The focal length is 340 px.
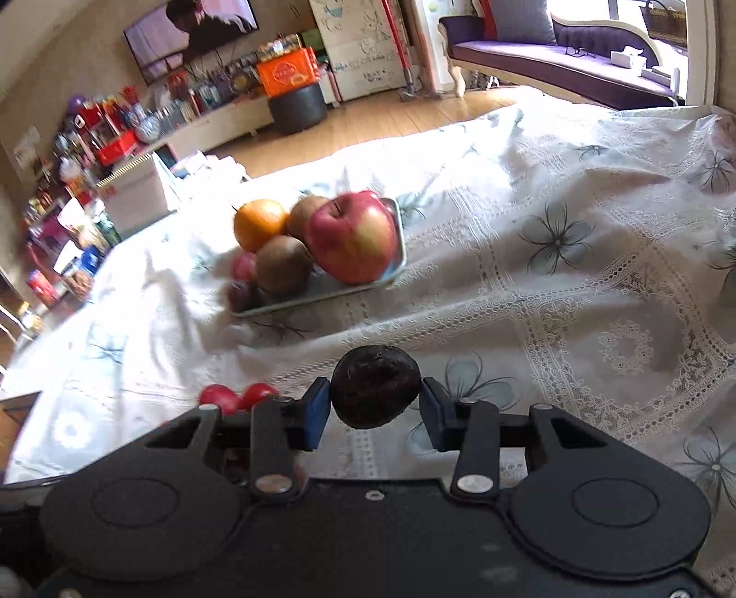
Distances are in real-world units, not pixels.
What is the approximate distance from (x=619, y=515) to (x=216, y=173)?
123.6 centimetres

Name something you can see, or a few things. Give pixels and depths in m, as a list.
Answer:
- sofa (575, 51): 1.060 m
- black stool (297, 108): 2.044 m
- dark wrinkled passion fruit (375, 385): 0.121 m
- big red apple (352, 237): 0.264 m
- tray (322, 297): 0.307 m

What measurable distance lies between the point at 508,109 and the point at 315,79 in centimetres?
196.7

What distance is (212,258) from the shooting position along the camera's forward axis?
410 millimetres

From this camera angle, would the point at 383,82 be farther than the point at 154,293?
Yes

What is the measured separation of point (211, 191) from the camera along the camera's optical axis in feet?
3.13

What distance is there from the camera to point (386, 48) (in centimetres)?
213.9

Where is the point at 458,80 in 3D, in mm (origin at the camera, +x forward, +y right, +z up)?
(1895, 535, 1468)

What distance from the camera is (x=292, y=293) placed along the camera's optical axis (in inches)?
12.73

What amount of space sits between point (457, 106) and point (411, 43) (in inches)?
32.44

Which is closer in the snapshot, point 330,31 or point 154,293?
point 154,293

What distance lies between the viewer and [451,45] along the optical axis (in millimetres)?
1657

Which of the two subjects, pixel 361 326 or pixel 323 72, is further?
pixel 323 72

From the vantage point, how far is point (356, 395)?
0.12 metres

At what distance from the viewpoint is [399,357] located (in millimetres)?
125

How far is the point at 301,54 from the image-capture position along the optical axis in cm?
185.6

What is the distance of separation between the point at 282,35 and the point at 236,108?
82.3cm

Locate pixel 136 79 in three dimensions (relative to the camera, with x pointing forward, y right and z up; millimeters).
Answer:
(2174, -2335, 2155)
